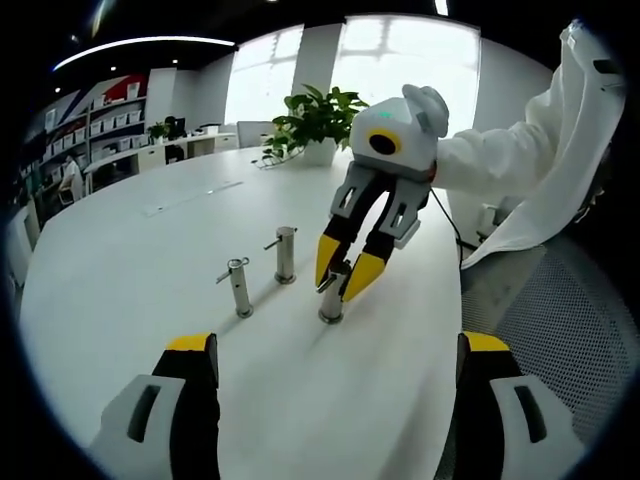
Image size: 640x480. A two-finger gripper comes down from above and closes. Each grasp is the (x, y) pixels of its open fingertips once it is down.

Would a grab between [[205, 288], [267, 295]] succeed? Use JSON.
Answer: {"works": true}

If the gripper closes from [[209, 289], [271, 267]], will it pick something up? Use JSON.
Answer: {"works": false, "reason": "blocked"}

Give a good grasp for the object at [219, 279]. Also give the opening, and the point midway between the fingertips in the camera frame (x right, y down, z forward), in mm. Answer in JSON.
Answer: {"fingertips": [[219, 284], [261, 294]], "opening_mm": 45, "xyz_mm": [-86, 42, 179]}

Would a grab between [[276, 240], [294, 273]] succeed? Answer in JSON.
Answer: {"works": true}

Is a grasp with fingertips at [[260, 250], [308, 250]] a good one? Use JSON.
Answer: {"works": true}

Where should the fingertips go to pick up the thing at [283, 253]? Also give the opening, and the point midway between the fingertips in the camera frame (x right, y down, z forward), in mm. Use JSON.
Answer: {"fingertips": [[269, 252], [296, 261]], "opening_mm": 34, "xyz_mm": [-56, 14, 229]}

